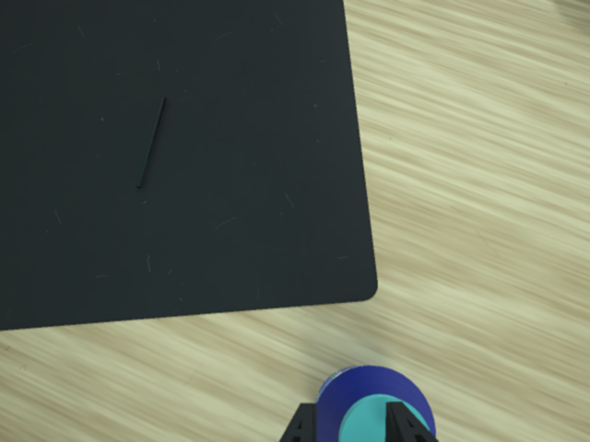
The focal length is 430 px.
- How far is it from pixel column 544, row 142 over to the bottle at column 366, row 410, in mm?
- 246 mm
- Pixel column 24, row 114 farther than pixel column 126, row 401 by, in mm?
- 67 mm
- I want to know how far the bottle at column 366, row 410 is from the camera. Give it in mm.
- 140 mm
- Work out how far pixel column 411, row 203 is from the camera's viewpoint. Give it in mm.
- 284 mm
